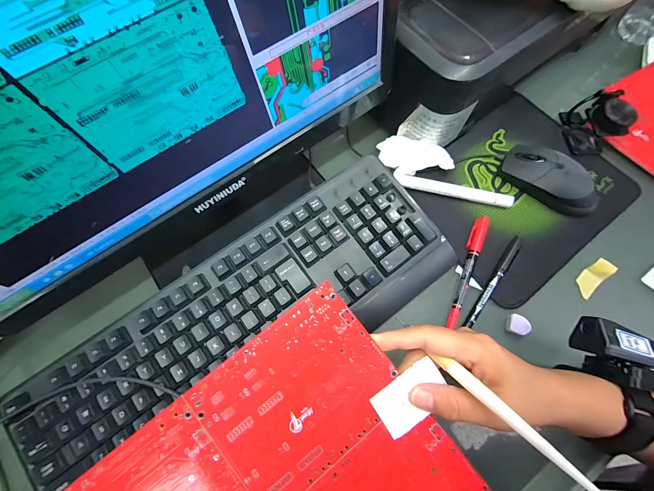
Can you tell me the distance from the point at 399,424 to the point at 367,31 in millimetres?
323

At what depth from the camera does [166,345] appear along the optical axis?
0.861ft

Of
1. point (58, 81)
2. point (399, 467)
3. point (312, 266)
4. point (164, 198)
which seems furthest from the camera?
point (312, 266)

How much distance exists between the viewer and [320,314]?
0.214 metres

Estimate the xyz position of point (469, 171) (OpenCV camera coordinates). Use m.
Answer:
(0.183, -0.094, 0.360)

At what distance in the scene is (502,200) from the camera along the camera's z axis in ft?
1.086

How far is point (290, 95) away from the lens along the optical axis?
9.67 inches

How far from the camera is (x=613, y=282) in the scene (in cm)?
31.0

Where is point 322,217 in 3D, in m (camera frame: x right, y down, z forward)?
(-0.005, -0.030, 0.301)

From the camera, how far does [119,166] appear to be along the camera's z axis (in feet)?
0.667

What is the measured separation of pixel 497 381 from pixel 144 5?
1.035 feet

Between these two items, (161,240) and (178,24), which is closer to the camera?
(178,24)

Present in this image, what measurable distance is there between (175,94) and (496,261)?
0.340m

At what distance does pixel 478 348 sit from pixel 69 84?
0.303 m

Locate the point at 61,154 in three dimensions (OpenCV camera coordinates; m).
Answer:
(-0.169, -0.057, 0.178)

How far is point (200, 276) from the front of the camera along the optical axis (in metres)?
0.281

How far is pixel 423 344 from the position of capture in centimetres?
20.7

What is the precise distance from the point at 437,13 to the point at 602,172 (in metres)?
0.286

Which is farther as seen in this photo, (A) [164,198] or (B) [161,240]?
(B) [161,240]

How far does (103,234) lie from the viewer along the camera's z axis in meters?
0.234

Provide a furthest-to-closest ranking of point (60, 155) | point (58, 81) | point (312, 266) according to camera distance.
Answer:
point (312, 266) → point (60, 155) → point (58, 81)

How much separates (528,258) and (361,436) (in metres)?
0.260

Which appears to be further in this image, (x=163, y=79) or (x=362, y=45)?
(x=362, y=45)
